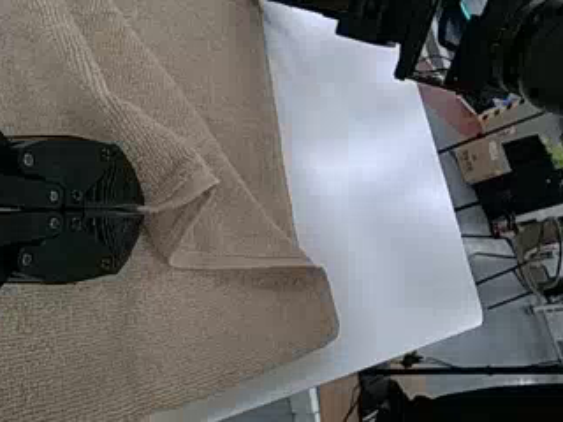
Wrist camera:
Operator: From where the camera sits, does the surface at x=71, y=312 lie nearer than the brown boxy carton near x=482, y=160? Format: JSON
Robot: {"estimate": true}
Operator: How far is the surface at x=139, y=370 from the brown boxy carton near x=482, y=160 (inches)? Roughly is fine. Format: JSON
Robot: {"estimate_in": 158}
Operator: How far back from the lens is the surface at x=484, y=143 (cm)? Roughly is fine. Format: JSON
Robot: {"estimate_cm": 368}
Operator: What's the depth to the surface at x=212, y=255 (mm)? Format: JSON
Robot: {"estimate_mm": 288}
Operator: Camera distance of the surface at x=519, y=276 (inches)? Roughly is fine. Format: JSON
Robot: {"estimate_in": 152}
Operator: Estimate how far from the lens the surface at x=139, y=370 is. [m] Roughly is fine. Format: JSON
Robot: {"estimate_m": 0.23}
